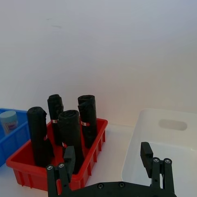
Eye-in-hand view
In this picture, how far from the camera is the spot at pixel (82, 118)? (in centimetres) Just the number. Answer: 45.0
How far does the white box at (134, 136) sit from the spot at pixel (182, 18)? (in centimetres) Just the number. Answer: 34.4
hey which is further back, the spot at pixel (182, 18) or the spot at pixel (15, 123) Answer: spot at pixel (15, 123)
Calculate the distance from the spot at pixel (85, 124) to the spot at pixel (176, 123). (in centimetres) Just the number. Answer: 26.2
